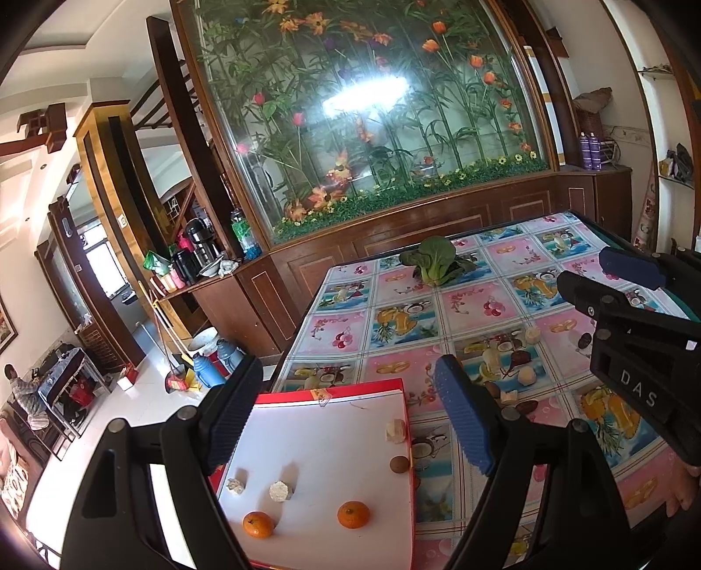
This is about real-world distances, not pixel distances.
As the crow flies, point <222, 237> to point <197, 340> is 0.824 m.
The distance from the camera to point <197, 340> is 1.771 m.
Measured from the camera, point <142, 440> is 0.055 m away.
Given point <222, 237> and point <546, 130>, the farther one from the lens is point <222, 237>.
